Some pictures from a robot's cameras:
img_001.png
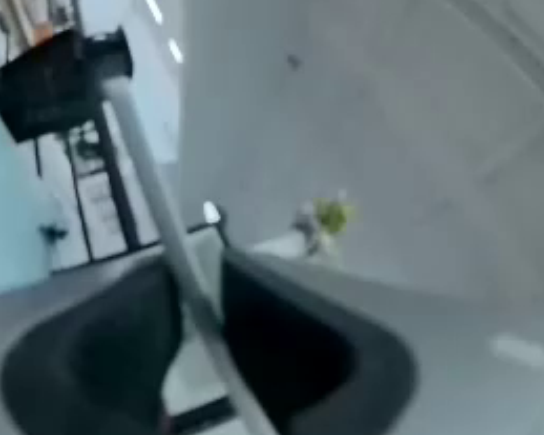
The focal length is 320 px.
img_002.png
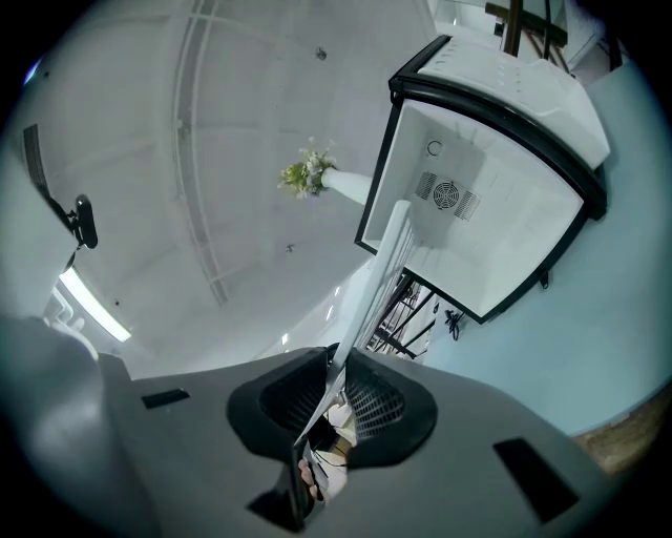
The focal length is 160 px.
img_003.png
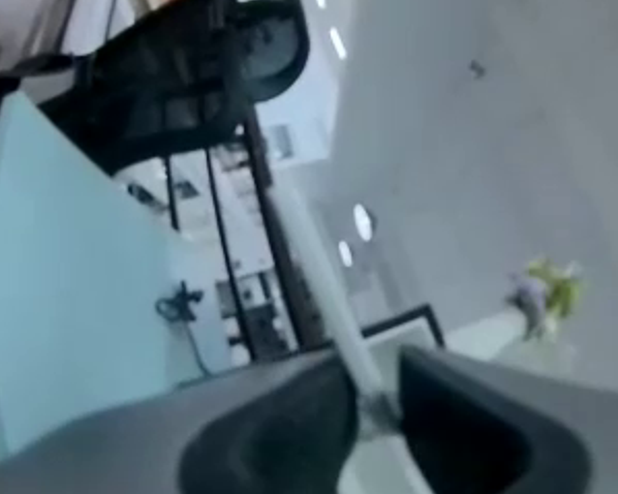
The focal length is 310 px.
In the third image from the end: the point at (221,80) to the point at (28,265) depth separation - 9.2 feet
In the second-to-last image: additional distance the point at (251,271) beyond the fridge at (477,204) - 8.2 feet
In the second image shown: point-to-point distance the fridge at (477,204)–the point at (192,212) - 8.5 feet
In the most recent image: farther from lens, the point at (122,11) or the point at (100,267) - the point at (122,11)
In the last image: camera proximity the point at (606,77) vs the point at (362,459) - the point at (362,459)
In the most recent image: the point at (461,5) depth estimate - 6.7 feet
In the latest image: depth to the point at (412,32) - 7.8 feet
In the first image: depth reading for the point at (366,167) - 11.0 feet
